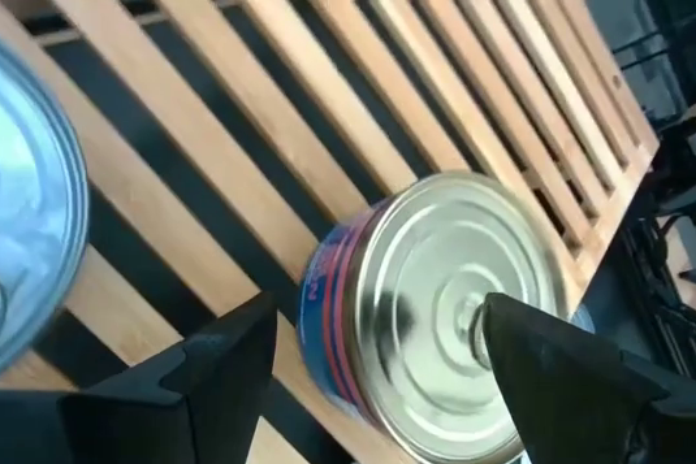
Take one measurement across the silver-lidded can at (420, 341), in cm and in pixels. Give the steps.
Real size ~ 7.8 cm
Edges: (390, 434), (475, 175)
Size in pixels = sqrt((475 - 390)**2 + (434 - 175)**2) = 273 px
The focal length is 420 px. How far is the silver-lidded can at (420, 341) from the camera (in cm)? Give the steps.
Depth = focal length * real size / size in pixels = 420 * 7.8 / 273 = 12.0 cm
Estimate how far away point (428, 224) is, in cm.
11.7
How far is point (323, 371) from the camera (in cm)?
12.6
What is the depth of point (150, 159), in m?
0.129
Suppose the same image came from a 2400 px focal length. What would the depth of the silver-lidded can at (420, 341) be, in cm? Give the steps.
Depth = focal length * real size / size in pixels = 2400 * 7.8 / 273 = 68.6 cm
